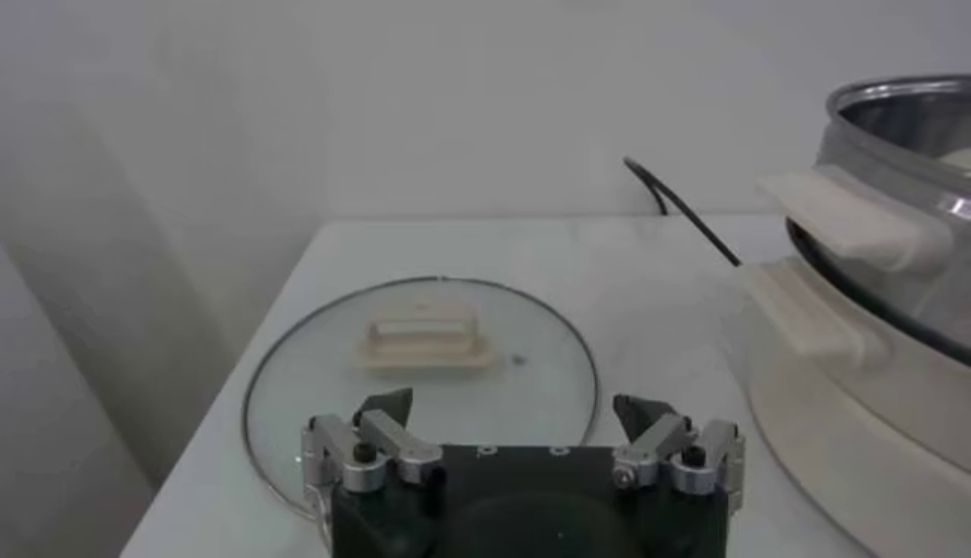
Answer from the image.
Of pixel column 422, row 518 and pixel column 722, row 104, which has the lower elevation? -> pixel column 722, row 104
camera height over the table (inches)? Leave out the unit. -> 11.8
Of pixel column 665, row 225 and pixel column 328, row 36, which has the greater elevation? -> pixel column 328, row 36
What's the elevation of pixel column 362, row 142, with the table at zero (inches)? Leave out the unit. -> 3.9
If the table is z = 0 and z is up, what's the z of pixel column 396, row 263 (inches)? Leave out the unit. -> 0.0
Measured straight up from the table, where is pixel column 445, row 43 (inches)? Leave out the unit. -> 8.1
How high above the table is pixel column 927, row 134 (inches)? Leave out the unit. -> 7.4
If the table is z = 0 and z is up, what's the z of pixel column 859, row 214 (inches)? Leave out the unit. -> 7.7
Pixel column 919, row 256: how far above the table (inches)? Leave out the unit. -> 7.4
